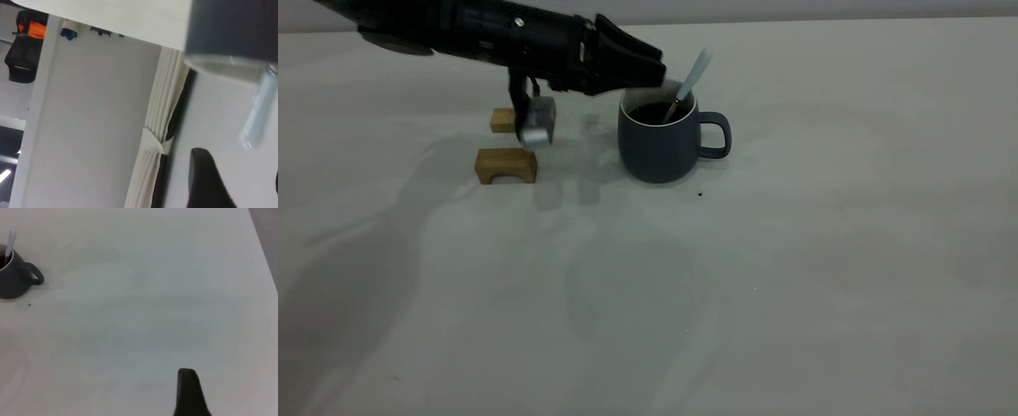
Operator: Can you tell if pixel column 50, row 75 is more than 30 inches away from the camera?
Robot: Yes
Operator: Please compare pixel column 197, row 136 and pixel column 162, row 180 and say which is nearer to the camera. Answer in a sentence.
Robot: Between pixel column 197, row 136 and pixel column 162, row 180, the one that comes first in depth is pixel column 197, row 136.
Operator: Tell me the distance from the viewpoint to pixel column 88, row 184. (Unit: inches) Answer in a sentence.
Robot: Along the camera's viewing axis, pixel column 88, row 184 is 53.3 inches out.
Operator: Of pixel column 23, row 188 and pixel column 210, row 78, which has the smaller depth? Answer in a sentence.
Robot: Of pixel column 23, row 188 and pixel column 210, row 78, nearest the camera position is pixel column 210, row 78.
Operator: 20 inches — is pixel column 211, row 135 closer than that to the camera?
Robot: No
